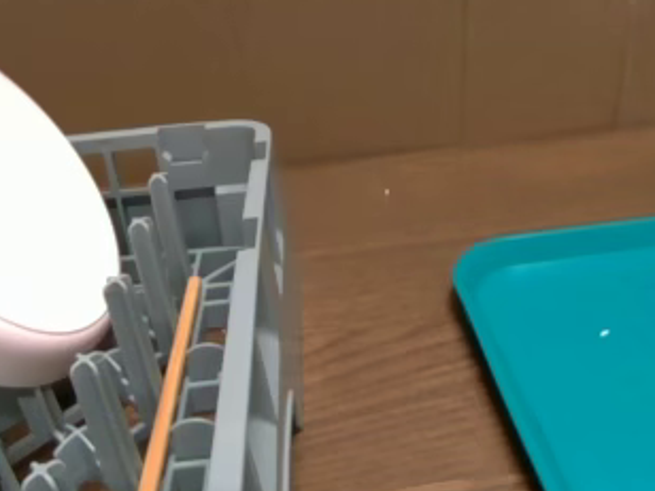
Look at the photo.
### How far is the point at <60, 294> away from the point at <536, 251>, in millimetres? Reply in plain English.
Measured point to point, the point at <60, 294> and the point at <536, 251> are 285 millimetres apart.

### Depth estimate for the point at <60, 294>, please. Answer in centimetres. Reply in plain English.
Seen from the camera, the point at <60, 294> lies at a depth of 32.3 centimetres.

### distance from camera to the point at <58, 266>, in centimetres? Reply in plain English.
The range from the camera to the point at <58, 266> is 33.3 centimetres.

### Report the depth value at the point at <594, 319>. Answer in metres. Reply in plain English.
The depth of the point at <594, 319> is 0.386 metres.

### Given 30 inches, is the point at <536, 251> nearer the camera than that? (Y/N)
Y

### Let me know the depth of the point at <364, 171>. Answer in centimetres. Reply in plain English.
The depth of the point at <364, 171> is 59.8 centimetres.

